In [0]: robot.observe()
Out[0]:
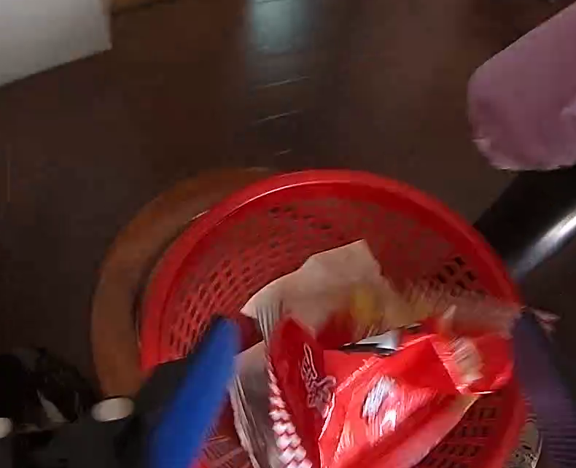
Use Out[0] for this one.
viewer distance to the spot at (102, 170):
0.931 meters
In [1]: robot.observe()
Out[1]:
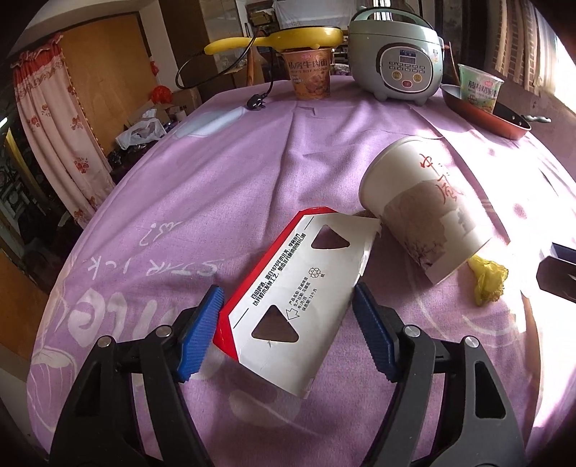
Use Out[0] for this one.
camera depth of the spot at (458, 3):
1.387 meters
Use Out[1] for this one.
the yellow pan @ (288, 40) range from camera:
0.304 meters
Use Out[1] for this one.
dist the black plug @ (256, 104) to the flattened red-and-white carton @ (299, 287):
0.423 meters
